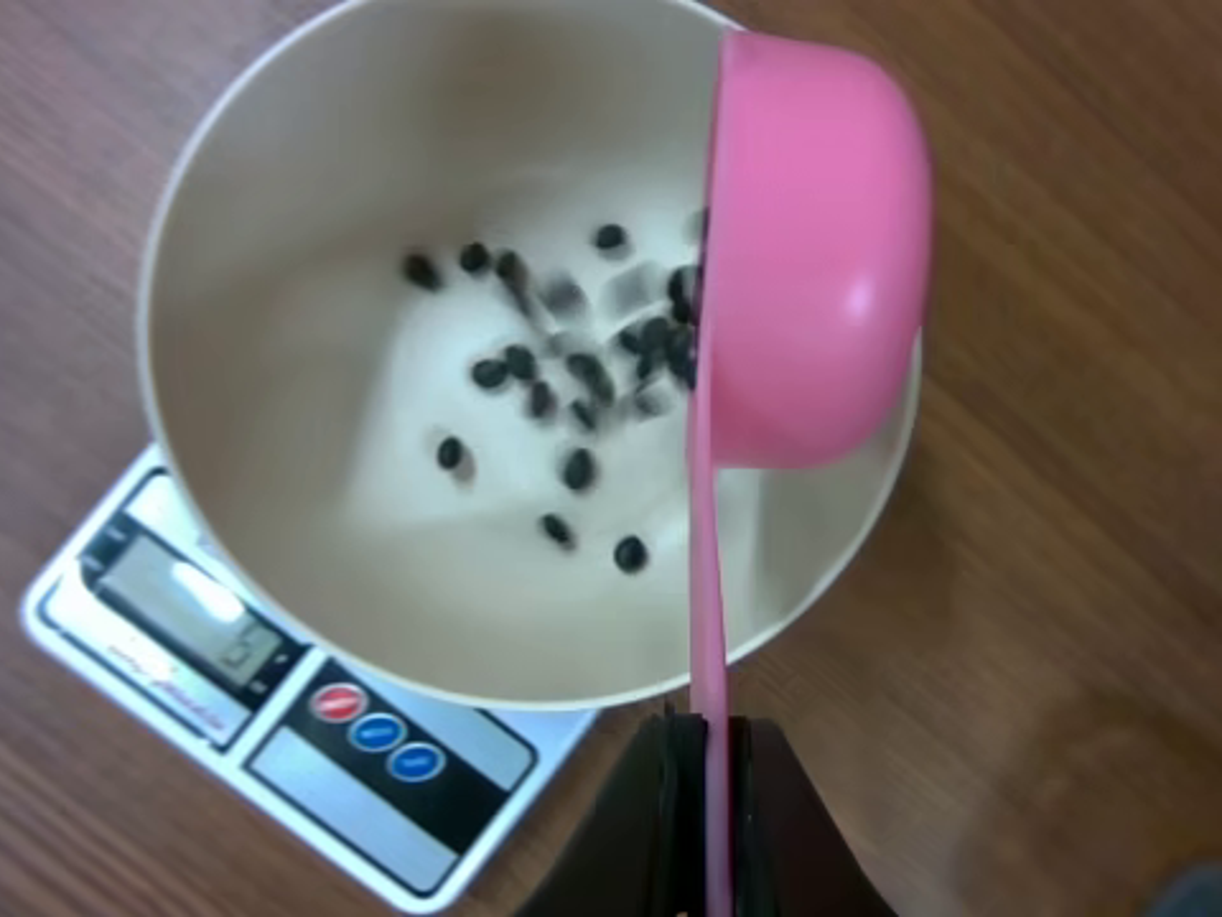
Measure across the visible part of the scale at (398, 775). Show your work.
Real span ≈ 15.3 cm
Edges: (93, 514), (513, 824)
Span in pixels = √((513 - 93)² + (824 - 514)²) = 522 px
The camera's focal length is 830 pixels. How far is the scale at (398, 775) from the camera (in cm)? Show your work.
Depth = focal length · real span / span in pixels = 830 · 15.3 / 522 = 24.3 cm
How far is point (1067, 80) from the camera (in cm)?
32.7
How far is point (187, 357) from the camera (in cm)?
17.7
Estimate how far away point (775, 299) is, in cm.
11.6
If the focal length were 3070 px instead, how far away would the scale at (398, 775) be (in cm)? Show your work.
Depth = focal length · real span / span in pixels = 3070 · 15.3 / 522 = 90.0 cm
